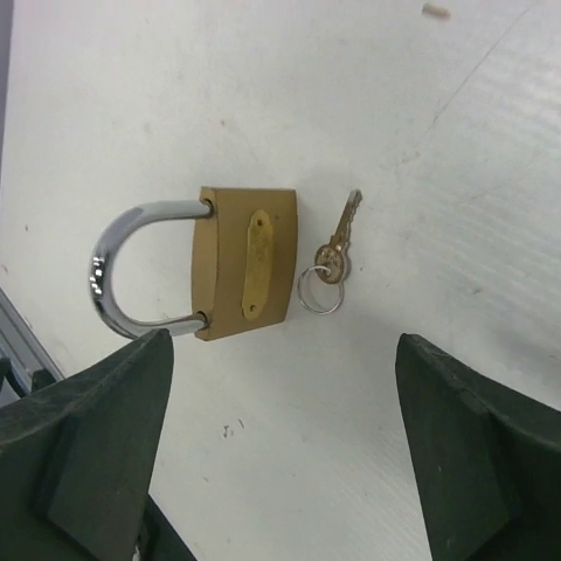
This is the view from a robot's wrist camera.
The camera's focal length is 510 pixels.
1. Checking alignment with the small key at (x=337, y=246): does the arm go left or right?
right
2. Compute the distance between the fingertips and the steel shackle at (x=98, y=274). Report lengths in cm. Round it. Digits only.
8
3. gripper to the brass padlock at (x=246, y=263): go left or go right?
left
4. Depth of the small key at (x=337, y=246) from the viewer? Report lengths in cm. Round it. Digits only.
23
